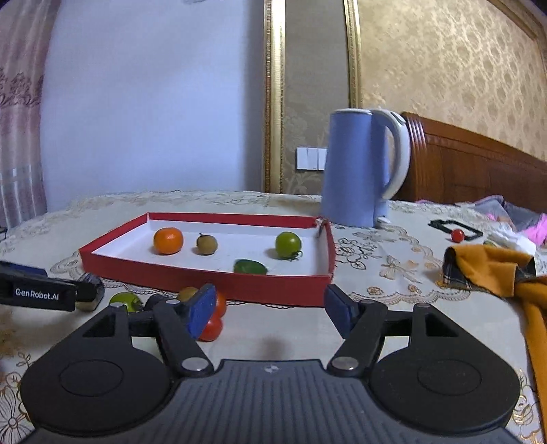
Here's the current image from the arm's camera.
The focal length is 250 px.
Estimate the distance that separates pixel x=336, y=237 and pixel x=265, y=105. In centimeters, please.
71.5

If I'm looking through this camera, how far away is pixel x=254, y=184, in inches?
43.4

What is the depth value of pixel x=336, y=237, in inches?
16.4

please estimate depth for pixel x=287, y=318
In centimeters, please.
22.2

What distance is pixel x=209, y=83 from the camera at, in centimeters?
95.6

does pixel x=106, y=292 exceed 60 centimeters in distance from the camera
no

